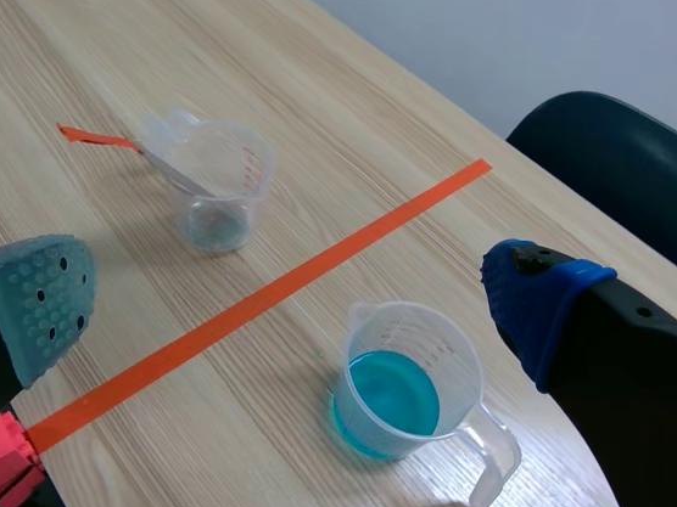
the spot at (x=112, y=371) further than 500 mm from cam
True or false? false
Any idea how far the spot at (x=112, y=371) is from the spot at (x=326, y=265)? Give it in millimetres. approx. 200 mm
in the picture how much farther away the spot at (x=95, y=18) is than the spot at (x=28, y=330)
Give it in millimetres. approx. 530 mm
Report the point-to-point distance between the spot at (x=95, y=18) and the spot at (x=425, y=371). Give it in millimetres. approx. 614 mm
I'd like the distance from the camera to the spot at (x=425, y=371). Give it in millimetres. approx. 371 mm
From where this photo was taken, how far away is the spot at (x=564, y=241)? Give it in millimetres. approx. 540 mm
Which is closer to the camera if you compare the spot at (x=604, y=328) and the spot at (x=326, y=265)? the spot at (x=604, y=328)
